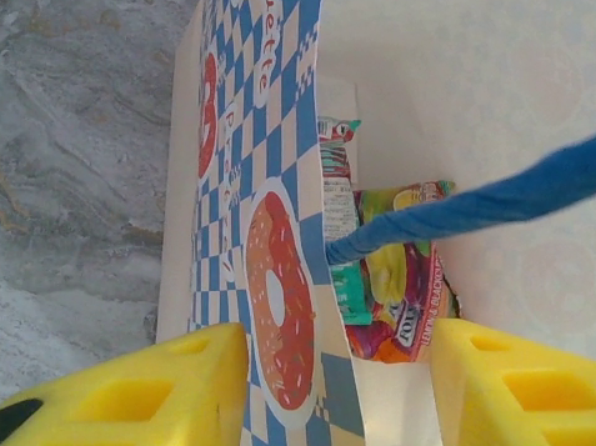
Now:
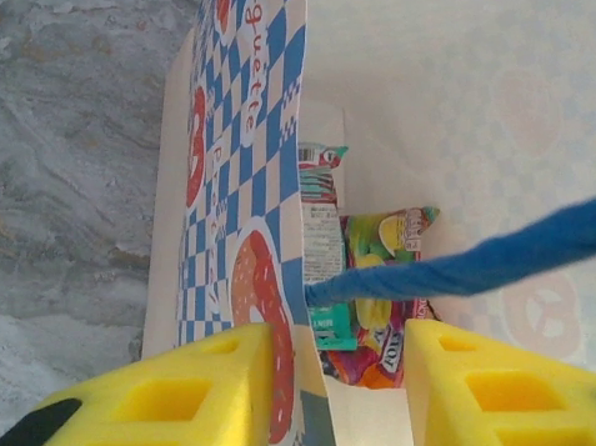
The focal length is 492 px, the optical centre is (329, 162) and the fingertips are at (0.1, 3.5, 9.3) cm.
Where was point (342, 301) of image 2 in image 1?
[364, 260]
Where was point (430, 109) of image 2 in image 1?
[445, 80]
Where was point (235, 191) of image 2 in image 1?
[249, 155]
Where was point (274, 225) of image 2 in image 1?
[291, 183]
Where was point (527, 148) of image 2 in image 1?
[547, 117]
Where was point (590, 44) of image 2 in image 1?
out of view
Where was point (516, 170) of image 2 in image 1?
[535, 141]
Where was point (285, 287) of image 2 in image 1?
[304, 247]
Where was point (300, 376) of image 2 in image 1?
[321, 338]
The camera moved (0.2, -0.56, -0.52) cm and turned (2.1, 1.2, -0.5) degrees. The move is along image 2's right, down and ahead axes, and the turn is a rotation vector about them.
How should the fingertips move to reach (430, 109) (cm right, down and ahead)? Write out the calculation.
Same point in image 1: (445, 80)
Lens distortion: small
Corrected for the turn = (445, 80) rotated by (-2.1, -1.2, 0.5) degrees = (434, 100)
Parallax in y = 100 - 109 = -9 px, too small to triangulate
Depth by eye ~ 34.0 cm
Right of the camera = (x - centre x) * depth / focal length = (430 - 329) * 34.0 / 492 = 7.0 cm
Down from the camera = (y - centre y) * depth / focal length = (109 - 162) * 34.0 / 492 = -3.7 cm
From the fingertips = (right, down, depth) - fingertips = (7.0, -3.7, 34.0) - (0.1, 3.5, 9.3) = (6.9, -7.2, 24.7) cm
Between the fingers? no
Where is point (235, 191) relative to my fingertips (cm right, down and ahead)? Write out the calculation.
Same point in image 1: (249, 155)
Lens distortion: small
Corrected for the turn = (249, 155) rotated by (-2.1, -1.2, 0.5) degrees = (238, 172)
Parallax in y = 172 - 191 = -19 px
Pixels from centre = 172 - 162 = 10 px
Depth = (focal length * move down - pixels from centre * move ahead) / parallax = (492 * (-0.56) - 10 * (-0.52)) / (-19) = (-275.52 - (-5.2)) / (-19) = -270.32 / (-19) = 14.2 cm
Right of the camera = (x - centre x) * depth / focal length = (235 - 329) * 14.2 / 492 = -2.7 cm
Down from the camera = (y - centre y) * depth / focal length = (191 - 162) * 14.2 / 492 = 0.8 cm
From the fingertips = (right, down, depth) - fingertips = (-2.7, 0.8, 14.2) - (0.1, 3.5, 9.3) = (-2.8, -2.7, 4.9) cm
Between the fingers? no
